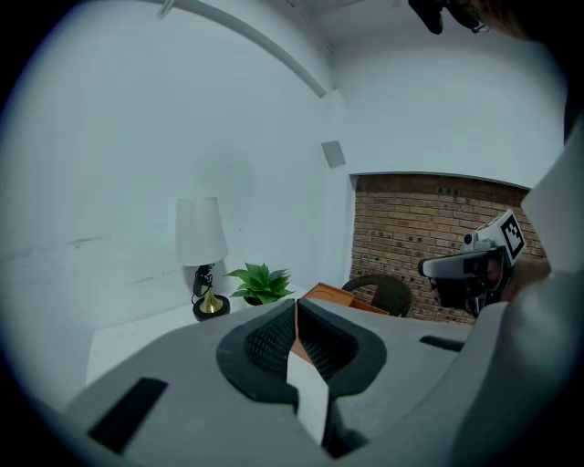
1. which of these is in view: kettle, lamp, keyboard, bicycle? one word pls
Lamp
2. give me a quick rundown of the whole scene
A wide fisheye view looks past dark gripper fingers into a room with plain white walls and a brick section on the right. A table lamp, a green leafy plant and an orange-brown box-like object sit further back. On the right, a hand-held device with a black and white square marker is also visible.
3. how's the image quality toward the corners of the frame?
The corners go dark from heavy fisheye vignetting.
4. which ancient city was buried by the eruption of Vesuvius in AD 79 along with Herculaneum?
Pompeii
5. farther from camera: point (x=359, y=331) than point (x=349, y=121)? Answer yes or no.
No.
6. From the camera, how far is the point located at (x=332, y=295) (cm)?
Depth: 43.0 centimeters.
